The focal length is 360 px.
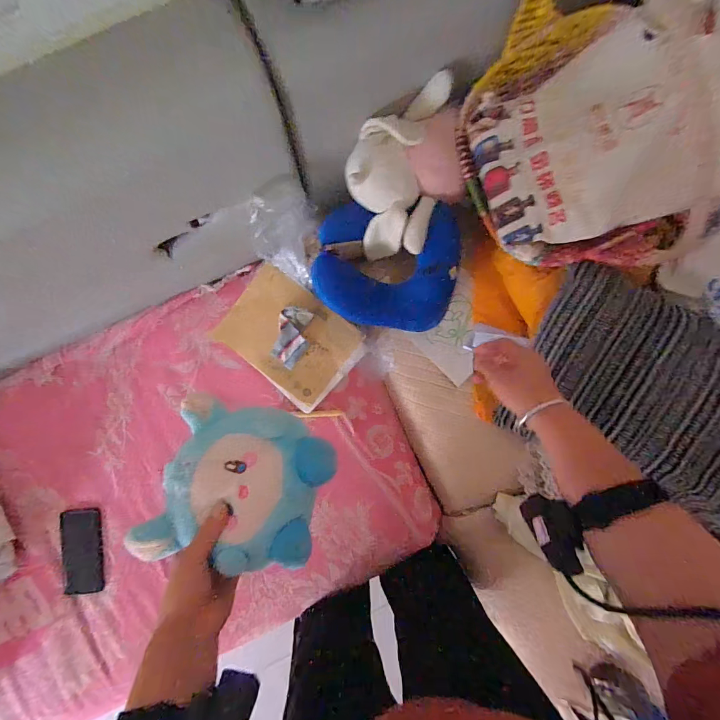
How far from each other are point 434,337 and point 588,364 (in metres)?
0.270

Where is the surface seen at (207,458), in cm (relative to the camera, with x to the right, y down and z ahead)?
(-16.5, 10.7, 39.1)

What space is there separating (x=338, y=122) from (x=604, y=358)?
0.613 m

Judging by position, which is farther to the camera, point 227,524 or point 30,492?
point 30,492

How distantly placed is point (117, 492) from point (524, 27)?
103.9cm

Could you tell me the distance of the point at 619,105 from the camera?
1.634 feet

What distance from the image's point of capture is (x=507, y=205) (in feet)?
1.878

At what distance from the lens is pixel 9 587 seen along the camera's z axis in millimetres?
673

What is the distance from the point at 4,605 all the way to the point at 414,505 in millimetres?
796

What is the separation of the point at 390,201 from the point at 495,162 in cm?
17.2

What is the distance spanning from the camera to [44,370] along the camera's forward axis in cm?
72.6

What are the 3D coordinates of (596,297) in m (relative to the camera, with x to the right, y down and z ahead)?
(0.377, -0.099, 0.577)

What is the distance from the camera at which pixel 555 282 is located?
629 mm

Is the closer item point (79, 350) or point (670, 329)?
point (670, 329)

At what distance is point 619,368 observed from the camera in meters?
0.565

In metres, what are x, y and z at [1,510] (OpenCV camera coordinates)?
(-0.670, 0.281, 0.677)

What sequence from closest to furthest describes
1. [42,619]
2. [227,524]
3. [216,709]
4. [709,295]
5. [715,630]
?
[715,630]
[216,709]
[227,524]
[709,295]
[42,619]

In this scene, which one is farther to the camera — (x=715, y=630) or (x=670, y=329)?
(x=670, y=329)

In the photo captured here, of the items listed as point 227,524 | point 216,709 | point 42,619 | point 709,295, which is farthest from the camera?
point 42,619

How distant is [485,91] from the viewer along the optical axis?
1.940 feet

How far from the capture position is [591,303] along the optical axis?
57.9 cm

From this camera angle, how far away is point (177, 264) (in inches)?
33.08

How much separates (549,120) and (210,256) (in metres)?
0.731
